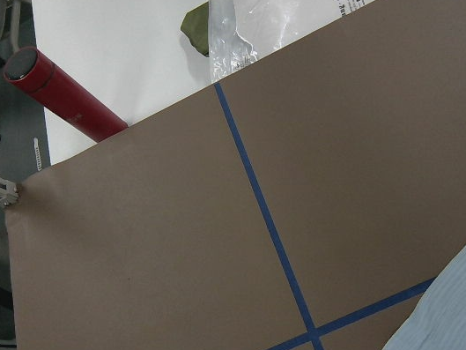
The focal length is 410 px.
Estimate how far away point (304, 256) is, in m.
0.504
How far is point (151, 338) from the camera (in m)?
0.520
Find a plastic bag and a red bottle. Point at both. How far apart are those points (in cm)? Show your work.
Plastic bag: pixel (227, 18), depth ≈ 76.3 cm
Red bottle: pixel (60, 93), depth ≈ 63.9 cm
Difference in the image plane ≈ 29.8 cm
Depth difference = 76.3 - 63.9 = 12.4 cm
Straight-line distance = √(difference in the image plane² + depth difference²) = √(29.8² + 12.4²) = 32.3 cm
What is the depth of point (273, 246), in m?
0.519
